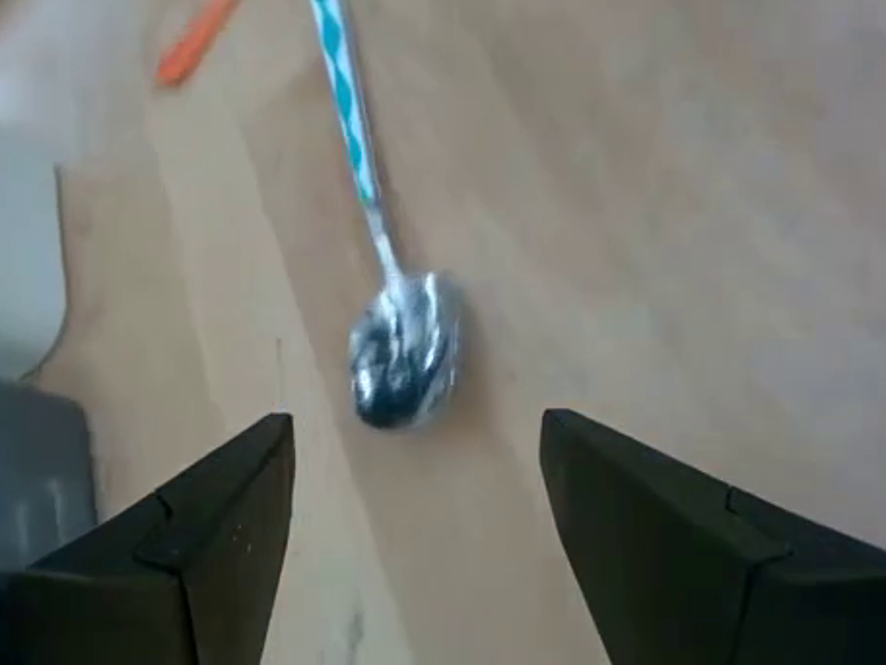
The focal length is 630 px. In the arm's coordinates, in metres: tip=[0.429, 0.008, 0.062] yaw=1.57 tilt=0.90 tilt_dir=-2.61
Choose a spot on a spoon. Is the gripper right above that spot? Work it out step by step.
Spoon: at (389, 296)
Going straight down, the gripper lands at: (531, 477)
Error right in the picture ≈ -0.031 m
Error up in the picture ≈ 0.052 m
Picture right, in the arm's axes = (cos(yaw), sin(yaw)) = (cos(1.57), sin(1.57)) = (0.001, 1.000)
Picture up, in the arm's axes = (-sin(yaw), cos(yaw)) = (-1.000, 0.001)
Move = error right * picture right + error up * picture up = -0.031 * (0.001, 1.000) + 0.052 * (-1.000, 0.001) = (-0.052, -0.031) m
New position = tip + move = (0.429, 0.008) + (-0.052, -0.031) = (0.377, -0.023) m
Length of the move = sqrt((-0.052)^2 + (-0.031)^2) = 0.061 m
Lined up (within 0.02 m)? 0.061 >= 0.02, so no
